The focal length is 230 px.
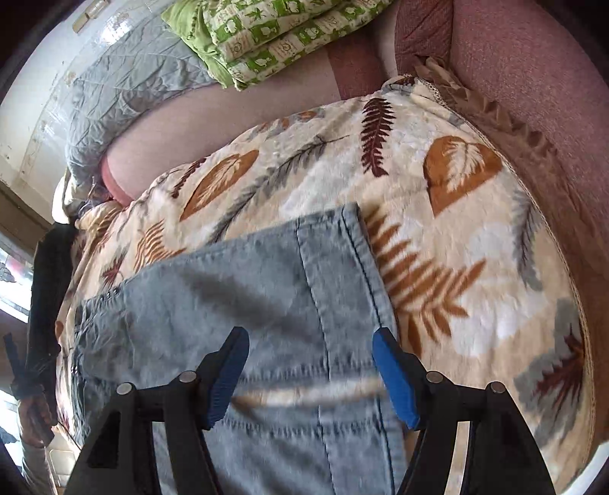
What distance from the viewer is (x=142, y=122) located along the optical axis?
1.205 ft

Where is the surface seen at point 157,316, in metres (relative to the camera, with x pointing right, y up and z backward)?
(-0.190, -0.061, -0.247)

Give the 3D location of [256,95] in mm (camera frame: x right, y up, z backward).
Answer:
(-102, 337, -358)

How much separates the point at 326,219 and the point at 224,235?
0.14 meters

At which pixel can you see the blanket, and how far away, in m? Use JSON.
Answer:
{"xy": [475, 236], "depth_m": 0.188}

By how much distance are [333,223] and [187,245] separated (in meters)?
0.21

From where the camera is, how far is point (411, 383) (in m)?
0.07

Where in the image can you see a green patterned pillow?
(274, 34)

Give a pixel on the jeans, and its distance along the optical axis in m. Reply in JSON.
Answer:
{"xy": [289, 289], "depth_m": 0.216}

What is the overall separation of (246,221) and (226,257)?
60 millimetres

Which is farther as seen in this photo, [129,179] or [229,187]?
[129,179]

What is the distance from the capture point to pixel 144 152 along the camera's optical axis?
41.7 cm

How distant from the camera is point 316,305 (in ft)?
0.67

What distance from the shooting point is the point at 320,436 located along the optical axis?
6.00 inches

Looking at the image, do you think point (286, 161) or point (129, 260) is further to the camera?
point (129, 260)

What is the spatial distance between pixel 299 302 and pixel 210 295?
0.10 meters

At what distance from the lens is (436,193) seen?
220 mm

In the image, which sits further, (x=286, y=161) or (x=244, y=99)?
(x=244, y=99)

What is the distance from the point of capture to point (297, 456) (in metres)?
0.15

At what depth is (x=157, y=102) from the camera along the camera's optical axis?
1.110 ft
